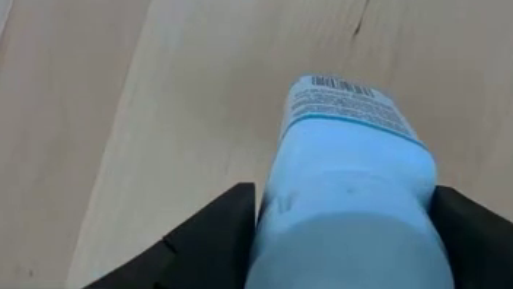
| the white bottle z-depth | 0.08 meters |
